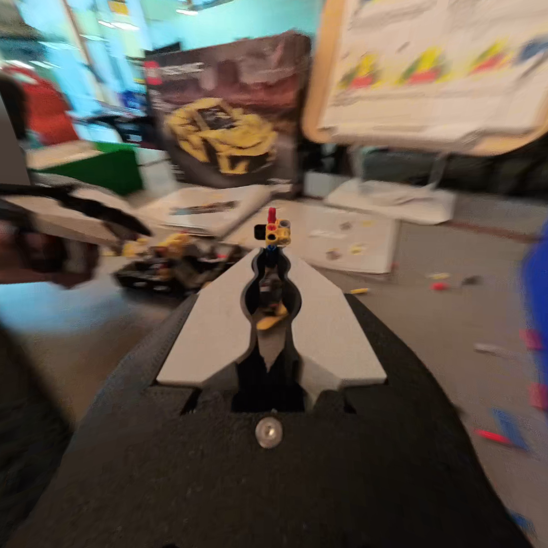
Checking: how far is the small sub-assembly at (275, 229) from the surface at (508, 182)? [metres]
roughly 2.554 m

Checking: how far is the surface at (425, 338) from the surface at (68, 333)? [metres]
roughly 0.380 m

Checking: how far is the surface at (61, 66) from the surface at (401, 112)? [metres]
roughly 6.452 m

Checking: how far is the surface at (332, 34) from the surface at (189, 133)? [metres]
roughly 0.348 m

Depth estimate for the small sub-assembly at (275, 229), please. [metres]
Somewhere near 0.141 m.

